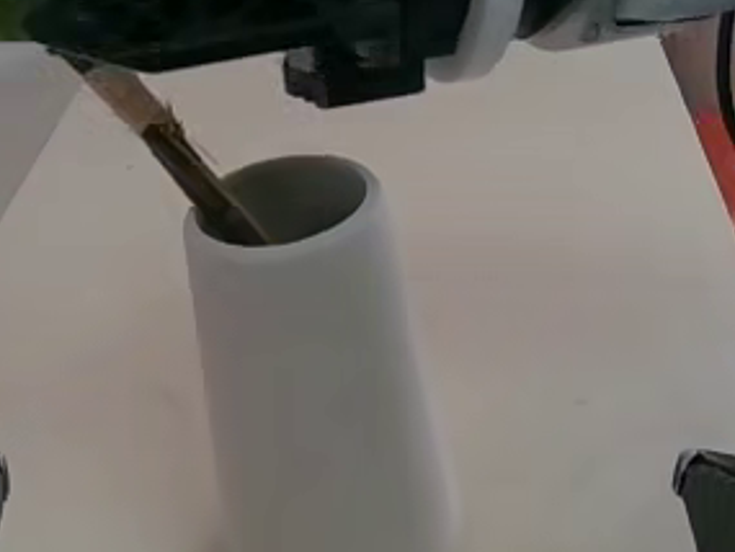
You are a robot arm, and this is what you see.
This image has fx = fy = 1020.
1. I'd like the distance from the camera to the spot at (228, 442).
Depth: 29.4 centimeters.
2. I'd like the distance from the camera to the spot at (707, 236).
Depth: 48.6 centimeters.
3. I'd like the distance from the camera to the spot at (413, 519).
Depth: 31.8 centimeters.
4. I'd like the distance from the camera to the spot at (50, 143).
Depth: 67.1 centimeters.
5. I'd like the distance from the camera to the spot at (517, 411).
Depth: 39.9 centimeters.
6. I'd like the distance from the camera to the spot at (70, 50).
Depth: 23.8 centimeters.
